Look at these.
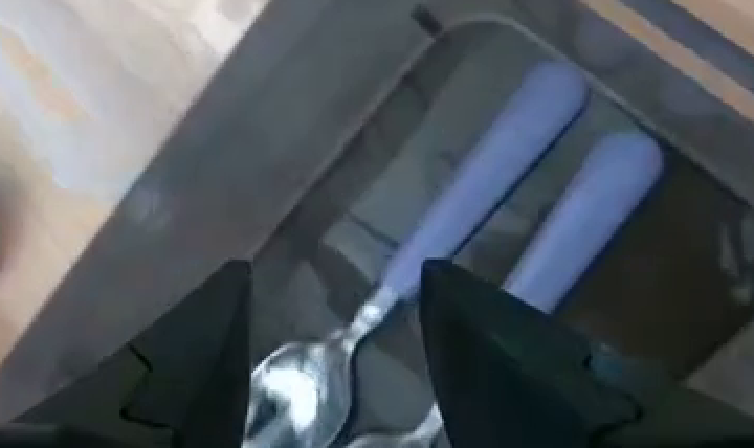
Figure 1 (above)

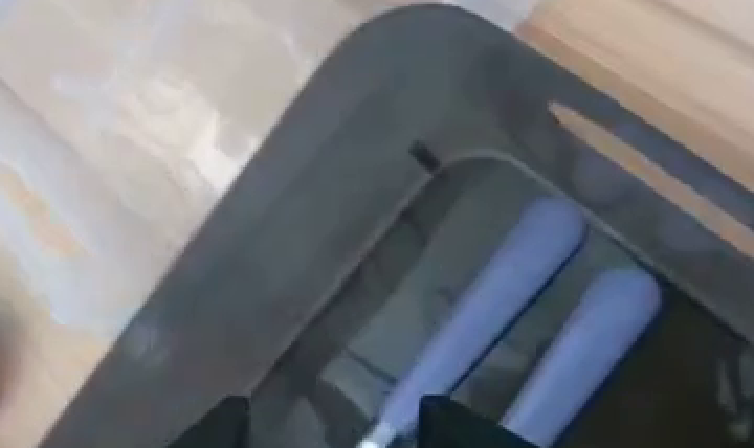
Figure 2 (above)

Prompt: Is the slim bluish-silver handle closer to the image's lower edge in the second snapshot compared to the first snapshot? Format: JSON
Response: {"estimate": "yes"}

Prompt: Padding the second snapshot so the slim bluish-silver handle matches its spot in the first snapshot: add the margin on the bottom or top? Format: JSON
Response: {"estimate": "bottom"}

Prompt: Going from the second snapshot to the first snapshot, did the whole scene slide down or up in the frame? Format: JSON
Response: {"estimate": "up"}

